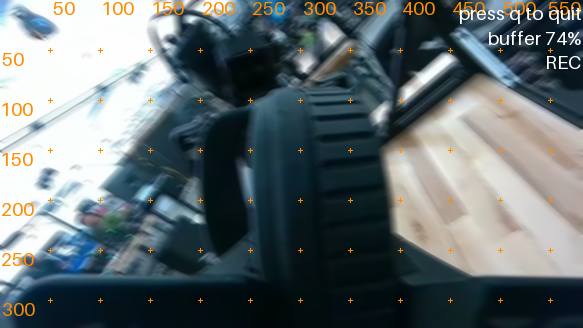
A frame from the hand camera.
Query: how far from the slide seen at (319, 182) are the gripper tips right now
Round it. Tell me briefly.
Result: The gap from the gripper tips to the slide seen at (319, 182) is around 2 inches.
